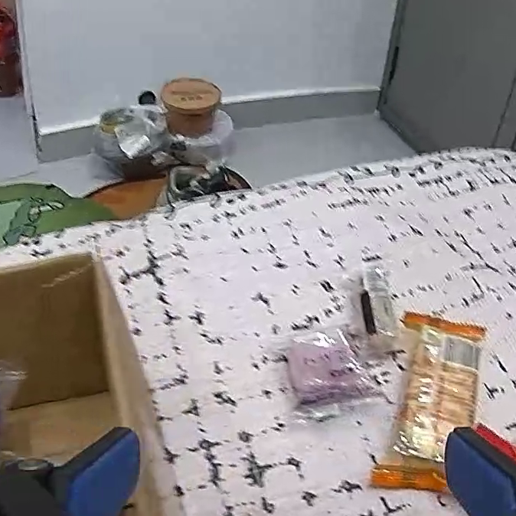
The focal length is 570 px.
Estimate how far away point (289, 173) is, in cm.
132.4
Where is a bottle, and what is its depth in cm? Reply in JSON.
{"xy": [1, 50], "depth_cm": 134.7}
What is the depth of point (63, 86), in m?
1.203
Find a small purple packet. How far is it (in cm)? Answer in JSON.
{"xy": [321, 370], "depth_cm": 29.7}
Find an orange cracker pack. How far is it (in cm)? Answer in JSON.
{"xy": [433, 394], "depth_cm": 28.8}
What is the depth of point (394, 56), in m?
1.449
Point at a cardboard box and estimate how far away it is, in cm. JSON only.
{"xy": [117, 326], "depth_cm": 22.9}
